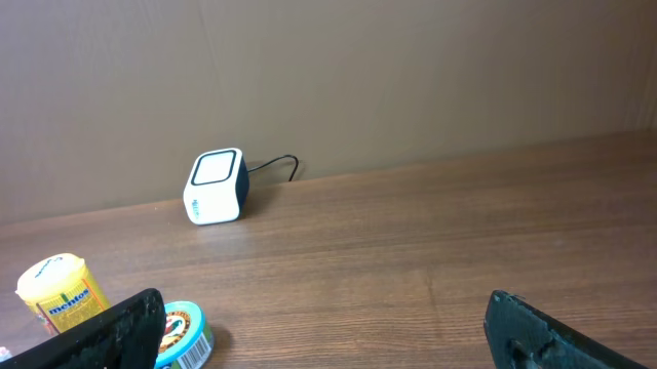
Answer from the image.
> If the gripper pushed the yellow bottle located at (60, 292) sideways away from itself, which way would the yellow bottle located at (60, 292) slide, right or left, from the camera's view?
left
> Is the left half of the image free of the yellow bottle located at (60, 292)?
no
